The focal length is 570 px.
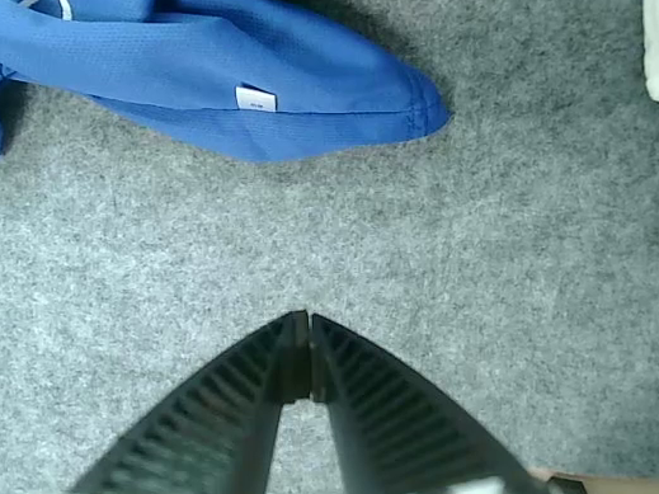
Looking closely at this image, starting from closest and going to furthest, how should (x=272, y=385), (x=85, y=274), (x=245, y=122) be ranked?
1. (x=272, y=385)
2. (x=245, y=122)
3. (x=85, y=274)

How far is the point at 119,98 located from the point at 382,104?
0.095 meters

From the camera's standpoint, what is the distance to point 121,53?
0.187 meters

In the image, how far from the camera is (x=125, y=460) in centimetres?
8.9

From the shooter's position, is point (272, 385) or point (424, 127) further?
point (424, 127)

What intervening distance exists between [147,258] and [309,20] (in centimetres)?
12.9

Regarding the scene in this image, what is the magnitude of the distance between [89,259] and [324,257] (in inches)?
4.29

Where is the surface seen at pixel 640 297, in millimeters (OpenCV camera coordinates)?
(125, 20, 228)

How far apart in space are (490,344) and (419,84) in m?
0.111

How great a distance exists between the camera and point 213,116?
0.215 m

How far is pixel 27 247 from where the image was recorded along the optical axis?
26.9 cm

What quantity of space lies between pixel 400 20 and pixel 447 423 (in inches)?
6.68

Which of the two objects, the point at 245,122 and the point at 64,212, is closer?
the point at 245,122

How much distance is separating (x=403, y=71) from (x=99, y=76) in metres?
0.105

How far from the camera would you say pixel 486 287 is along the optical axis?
0.236 m

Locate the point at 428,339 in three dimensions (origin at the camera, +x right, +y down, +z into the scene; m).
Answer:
(0.043, 0.040, 0.246)

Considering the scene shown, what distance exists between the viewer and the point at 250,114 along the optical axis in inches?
8.39

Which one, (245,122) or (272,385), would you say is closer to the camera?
(272,385)

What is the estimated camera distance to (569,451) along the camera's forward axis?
244mm

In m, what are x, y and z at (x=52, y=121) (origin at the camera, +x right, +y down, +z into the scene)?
(-0.121, -0.055, 0.253)

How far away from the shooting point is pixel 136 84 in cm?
19.8

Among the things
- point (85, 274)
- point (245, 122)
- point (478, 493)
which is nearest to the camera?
point (478, 493)

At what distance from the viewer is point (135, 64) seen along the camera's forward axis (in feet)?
0.621
